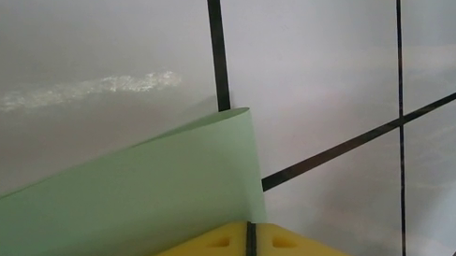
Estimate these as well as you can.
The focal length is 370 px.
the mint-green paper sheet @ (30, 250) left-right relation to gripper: left
